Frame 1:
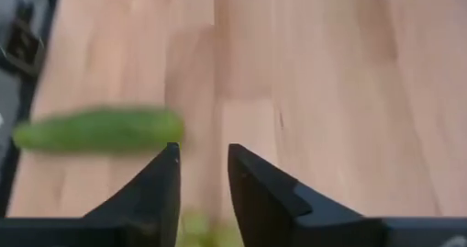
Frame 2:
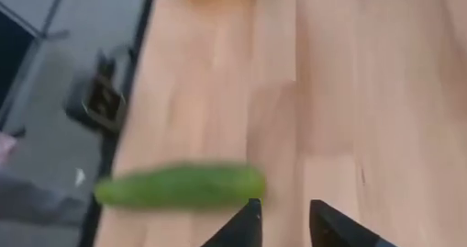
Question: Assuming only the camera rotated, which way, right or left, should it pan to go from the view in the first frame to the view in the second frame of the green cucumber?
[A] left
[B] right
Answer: A

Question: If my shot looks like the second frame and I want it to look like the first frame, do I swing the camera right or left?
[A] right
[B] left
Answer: A

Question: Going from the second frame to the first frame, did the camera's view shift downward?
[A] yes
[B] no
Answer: A

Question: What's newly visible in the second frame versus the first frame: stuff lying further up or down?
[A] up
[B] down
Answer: A

